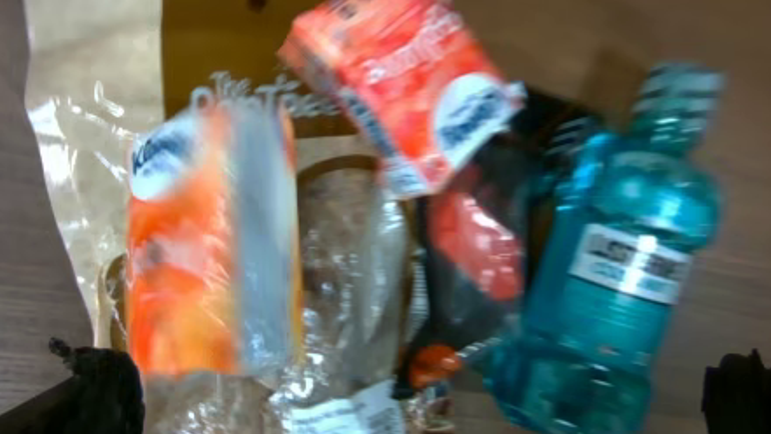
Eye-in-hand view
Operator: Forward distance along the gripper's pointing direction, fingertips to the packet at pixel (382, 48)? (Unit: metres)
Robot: 0.119 metres
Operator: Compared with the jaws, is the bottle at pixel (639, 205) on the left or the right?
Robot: right
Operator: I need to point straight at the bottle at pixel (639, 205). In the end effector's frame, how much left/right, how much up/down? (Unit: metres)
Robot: right by 0.089 metres; down by 0.040 metres
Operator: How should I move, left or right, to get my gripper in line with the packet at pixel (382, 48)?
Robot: left
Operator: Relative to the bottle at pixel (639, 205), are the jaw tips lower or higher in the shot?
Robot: lower
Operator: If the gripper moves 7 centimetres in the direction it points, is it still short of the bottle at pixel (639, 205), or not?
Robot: yep
